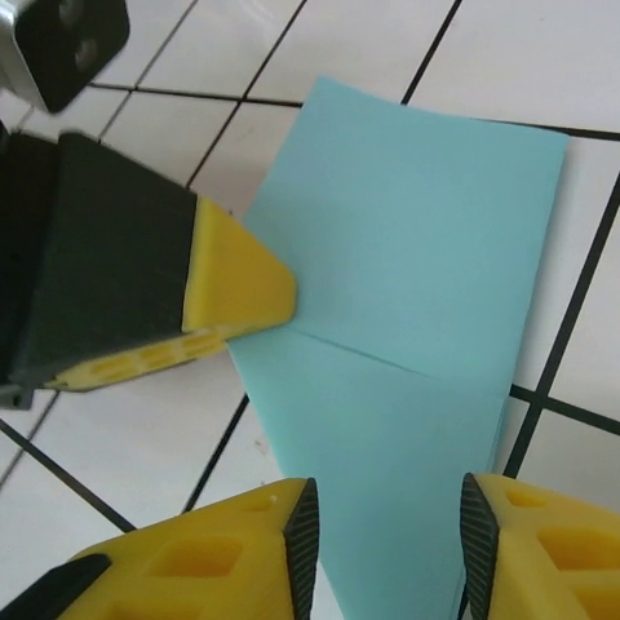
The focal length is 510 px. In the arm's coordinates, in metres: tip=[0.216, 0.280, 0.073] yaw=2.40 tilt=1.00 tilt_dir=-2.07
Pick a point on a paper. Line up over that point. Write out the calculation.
Paper: pixel (403, 216)
Spot straight below the gripper: (470, 533)
Gap right in the picture ≈ -0.010 m
Gap up in the picture ≈ 0.106 m
Picture right, in the arm's axes = (cos(yaw), sin(yaw)) = (cos(2.40), sin(2.40)) = (-0.737, 0.675)
Picture up, in the arm's axes = (-sin(yaw), cos(yaw)) = (-0.675, -0.737)
Move = gap right · picture right + gap up · picture up = -0.010 · (-0.737, 0.675) + 0.106 · (-0.675, -0.737) = (-0.064, -0.085) m
Target = tip + move = (0.216, 0.280) + (-0.064, -0.085) = (0.152, 0.195) m
Length of the move = √((-0.064)² + (-0.085)²) = 0.106 m
Lined up already (within 0.02 m)? 0.106 ≥ 0.02, so no
